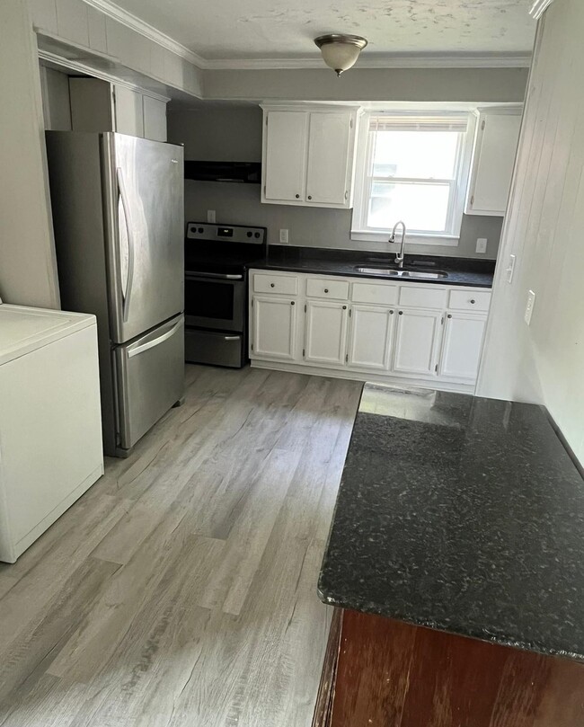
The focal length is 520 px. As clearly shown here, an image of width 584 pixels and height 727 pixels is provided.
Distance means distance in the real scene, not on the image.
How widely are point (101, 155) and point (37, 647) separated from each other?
6.63 ft

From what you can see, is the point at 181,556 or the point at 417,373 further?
the point at 417,373

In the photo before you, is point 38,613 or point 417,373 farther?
point 417,373

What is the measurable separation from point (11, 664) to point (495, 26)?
11.5 ft

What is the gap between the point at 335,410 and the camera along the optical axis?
3.67m

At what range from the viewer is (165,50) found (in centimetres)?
327

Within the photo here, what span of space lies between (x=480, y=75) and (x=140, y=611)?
369 cm

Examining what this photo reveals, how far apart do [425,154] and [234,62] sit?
5.27ft

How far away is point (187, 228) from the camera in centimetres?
467

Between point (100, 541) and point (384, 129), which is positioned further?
point (384, 129)

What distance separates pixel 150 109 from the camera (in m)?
3.60

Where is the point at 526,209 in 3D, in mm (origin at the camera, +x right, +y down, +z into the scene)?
(936, -614, 2061)

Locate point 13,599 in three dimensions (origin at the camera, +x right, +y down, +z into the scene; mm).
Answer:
(-1027, 870, 1897)

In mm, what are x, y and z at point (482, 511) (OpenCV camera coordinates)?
(418, 325, 1128)

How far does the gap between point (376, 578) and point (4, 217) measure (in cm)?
239

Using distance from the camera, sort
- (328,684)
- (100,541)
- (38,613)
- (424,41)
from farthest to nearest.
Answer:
(424,41) → (100,541) → (38,613) → (328,684)

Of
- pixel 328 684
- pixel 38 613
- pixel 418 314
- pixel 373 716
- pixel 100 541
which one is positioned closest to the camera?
pixel 373 716

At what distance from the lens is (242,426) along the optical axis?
3.35 m

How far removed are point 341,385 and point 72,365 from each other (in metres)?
2.28

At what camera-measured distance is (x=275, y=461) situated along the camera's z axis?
2.96 meters

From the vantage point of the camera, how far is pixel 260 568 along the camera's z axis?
6.99 feet

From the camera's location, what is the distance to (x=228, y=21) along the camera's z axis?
2777 mm

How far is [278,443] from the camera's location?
3166 millimetres
